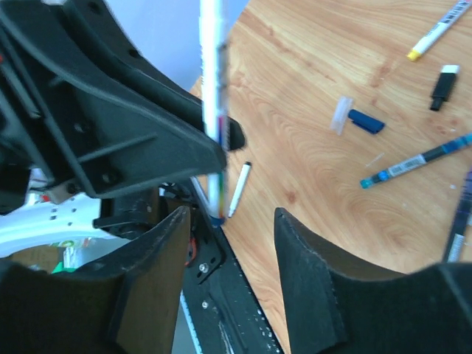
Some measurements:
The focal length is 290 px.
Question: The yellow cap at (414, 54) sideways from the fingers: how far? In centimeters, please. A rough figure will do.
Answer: 19 cm right

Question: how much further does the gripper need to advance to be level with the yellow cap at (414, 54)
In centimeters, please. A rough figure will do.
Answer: 19 cm

